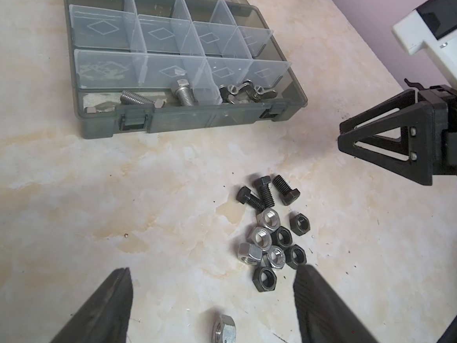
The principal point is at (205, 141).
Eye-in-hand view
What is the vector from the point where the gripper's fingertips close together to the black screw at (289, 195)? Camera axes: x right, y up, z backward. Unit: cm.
(9.6, -1.9, -22.4)
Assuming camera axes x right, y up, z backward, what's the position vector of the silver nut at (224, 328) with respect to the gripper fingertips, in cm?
(1.2, -10.1, -12.5)
